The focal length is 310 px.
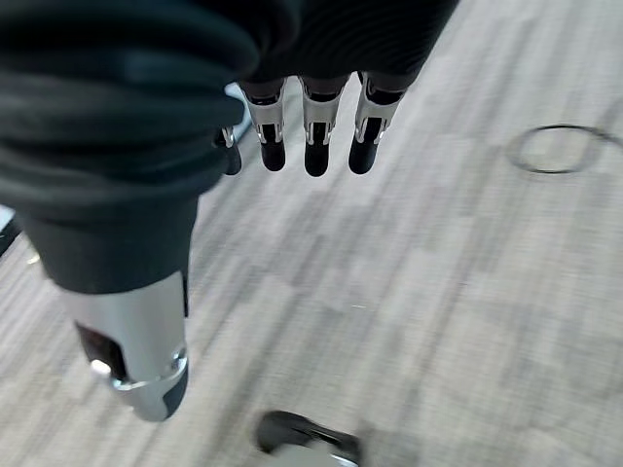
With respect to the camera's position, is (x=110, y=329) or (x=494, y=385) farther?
(x=494, y=385)

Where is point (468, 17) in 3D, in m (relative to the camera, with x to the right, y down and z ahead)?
(0.427, -0.576, 0.761)

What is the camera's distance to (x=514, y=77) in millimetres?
660

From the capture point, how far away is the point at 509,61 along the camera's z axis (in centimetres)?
68.0

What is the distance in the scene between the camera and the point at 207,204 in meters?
0.811

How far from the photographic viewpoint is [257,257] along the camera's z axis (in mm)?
694

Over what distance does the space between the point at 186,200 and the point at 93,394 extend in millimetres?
852

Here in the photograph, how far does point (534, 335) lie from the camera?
473 millimetres

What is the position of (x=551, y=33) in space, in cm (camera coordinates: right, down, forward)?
(56.8, -48.1, 67.6)

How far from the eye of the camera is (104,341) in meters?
0.064

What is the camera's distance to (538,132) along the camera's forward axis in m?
0.594

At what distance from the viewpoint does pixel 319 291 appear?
0.612 meters

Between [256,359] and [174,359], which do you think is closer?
[174,359]

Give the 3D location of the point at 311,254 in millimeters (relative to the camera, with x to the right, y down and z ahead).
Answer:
(30, 12, 651)

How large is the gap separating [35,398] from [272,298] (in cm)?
66.5

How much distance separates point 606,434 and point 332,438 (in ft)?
1.240

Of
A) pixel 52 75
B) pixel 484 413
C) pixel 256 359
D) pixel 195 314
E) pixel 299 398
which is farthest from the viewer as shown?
pixel 195 314

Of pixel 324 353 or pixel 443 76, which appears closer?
pixel 324 353

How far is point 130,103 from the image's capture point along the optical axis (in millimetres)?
43

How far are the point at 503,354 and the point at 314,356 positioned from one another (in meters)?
0.303

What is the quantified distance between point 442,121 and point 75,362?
3.371 feet

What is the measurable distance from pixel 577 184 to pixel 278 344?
1.992 ft

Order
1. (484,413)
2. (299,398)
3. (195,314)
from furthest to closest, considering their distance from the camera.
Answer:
(195,314) > (299,398) > (484,413)
